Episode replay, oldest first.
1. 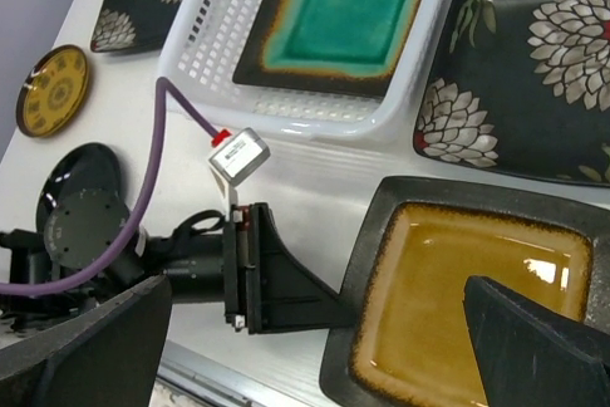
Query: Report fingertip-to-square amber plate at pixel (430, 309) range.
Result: Approx. 264 mm
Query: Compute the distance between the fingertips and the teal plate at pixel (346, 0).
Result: Approx. 435 mm
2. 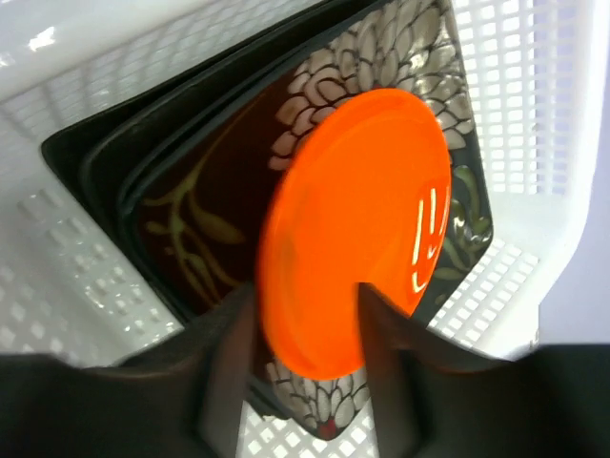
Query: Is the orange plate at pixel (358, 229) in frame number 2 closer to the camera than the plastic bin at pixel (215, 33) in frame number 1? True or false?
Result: True
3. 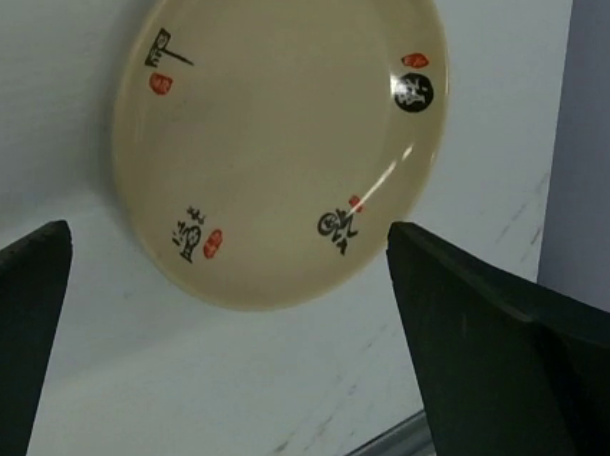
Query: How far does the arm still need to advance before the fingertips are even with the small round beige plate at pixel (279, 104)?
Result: Approx. 78 mm
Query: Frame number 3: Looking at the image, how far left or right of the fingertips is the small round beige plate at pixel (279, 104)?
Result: 20 mm right
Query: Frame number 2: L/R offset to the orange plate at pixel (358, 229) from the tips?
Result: 26 mm right
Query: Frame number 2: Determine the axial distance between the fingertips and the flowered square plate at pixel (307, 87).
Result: Approx. 68 mm
